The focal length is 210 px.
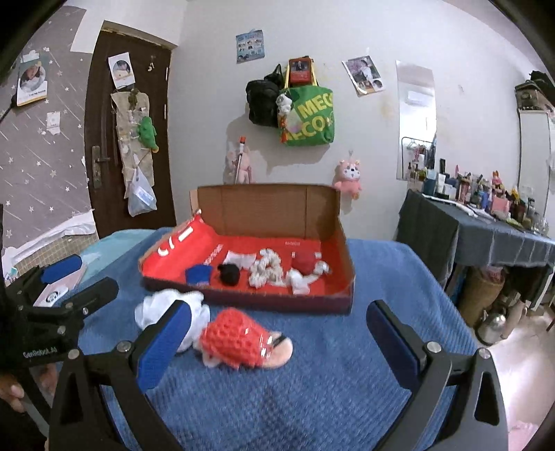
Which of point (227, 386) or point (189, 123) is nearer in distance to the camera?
point (227, 386)

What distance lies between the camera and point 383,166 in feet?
3.983

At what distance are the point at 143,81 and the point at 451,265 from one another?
2.153m

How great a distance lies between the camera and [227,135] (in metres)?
1.352

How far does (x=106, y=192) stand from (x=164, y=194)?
58.7 centimetres

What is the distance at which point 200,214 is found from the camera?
53.5 cm

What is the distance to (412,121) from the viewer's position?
1031 millimetres

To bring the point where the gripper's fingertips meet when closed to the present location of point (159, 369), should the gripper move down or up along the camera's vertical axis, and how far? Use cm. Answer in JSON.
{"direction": "down", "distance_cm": 1.7}

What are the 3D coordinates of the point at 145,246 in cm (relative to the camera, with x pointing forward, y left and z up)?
(50.4, 36.6, -1.5)

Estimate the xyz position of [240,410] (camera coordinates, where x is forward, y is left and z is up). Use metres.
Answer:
(0.163, 0.038, -0.172)

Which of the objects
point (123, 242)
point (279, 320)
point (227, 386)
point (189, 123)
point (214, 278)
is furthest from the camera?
point (189, 123)

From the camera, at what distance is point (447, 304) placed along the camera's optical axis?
0.277 m

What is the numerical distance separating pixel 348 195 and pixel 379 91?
30.07 inches

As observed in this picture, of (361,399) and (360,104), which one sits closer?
(361,399)

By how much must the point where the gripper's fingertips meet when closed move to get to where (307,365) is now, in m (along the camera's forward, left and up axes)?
(0.089, -0.034, -0.110)

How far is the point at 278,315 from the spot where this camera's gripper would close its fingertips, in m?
0.183

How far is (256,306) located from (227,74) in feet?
5.161

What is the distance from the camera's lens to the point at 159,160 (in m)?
1.396

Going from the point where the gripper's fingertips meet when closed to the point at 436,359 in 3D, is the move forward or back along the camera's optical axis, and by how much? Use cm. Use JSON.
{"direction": "back", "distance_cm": 7.7}

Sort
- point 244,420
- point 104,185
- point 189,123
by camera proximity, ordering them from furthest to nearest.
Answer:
1. point 189,123
2. point 104,185
3. point 244,420

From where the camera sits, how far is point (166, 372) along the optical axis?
195 mm

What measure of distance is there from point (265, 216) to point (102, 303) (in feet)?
1.412

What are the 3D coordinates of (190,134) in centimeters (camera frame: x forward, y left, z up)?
(139.8, 67.3, 82.1)

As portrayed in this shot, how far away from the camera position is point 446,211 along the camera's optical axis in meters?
0.756

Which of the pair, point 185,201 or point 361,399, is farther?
point 185,201

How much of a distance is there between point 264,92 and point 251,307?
1153 mm

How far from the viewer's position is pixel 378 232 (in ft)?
4.600
